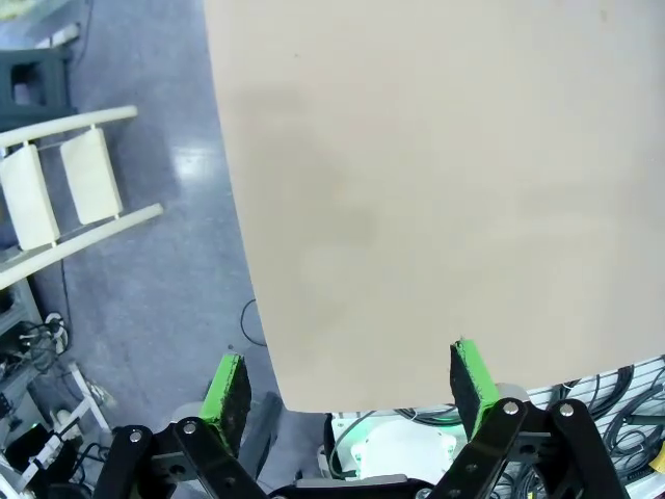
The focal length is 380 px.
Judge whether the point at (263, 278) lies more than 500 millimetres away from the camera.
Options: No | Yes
No
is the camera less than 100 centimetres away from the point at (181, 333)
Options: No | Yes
No
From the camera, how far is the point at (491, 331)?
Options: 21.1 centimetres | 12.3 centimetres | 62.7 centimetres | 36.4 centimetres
36.4 centimetres
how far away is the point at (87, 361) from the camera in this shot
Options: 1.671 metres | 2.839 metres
1.671 metres
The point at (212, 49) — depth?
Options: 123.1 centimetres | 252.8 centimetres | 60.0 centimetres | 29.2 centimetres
29.2 centimetres
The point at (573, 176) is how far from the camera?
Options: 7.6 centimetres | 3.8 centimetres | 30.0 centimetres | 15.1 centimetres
30.0 centimetres
